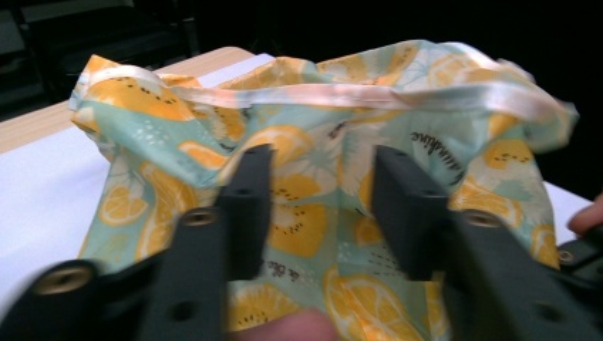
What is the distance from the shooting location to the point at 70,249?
0.741ft

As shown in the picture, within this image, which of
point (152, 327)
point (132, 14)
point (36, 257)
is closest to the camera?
point (152, 327)

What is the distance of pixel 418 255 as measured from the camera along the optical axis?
7.9cm

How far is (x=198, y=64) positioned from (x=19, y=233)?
0.31 m

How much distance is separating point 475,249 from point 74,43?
117.1 centimetres

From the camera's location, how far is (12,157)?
29.0cm

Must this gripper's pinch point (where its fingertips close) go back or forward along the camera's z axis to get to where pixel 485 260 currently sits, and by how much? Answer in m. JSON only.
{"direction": "back", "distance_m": 0.054}

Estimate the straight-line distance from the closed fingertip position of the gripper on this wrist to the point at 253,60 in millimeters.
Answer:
406

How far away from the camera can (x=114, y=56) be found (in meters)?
0.91

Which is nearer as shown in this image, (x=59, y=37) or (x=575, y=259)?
(x=575, y=259)

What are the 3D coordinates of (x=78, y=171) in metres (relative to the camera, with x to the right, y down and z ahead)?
(-0.205, 0.000, 0.282)

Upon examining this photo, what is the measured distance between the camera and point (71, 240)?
0.758ft

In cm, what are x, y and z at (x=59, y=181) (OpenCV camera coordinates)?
(-21.6, 0.9, 27.2)

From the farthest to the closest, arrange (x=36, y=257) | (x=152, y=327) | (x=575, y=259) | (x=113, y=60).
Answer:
1. (x=113, y=60)
2. (x=36, y=257)
3. (x=575, y=259)
4. (x=152, y=327)

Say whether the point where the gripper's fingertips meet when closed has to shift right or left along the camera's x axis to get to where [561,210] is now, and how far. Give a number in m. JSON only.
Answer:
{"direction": "right", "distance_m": 0.228}

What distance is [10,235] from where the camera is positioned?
0.759ft

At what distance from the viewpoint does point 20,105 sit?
1284 mm

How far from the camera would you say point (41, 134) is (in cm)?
32.8

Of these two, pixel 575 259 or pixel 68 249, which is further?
pixel 68 249

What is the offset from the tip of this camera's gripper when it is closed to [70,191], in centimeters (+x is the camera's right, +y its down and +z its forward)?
(-21.0, 1.6, 15.4)

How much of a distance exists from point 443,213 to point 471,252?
0.01 metres

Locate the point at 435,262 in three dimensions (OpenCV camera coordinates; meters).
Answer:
(0.034, 0.023, 0.078)

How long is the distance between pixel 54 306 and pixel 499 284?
79 mm

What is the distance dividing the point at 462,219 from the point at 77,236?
267 mm

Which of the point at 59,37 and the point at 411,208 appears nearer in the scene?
the point at 411,208

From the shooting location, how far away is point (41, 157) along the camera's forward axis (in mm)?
292
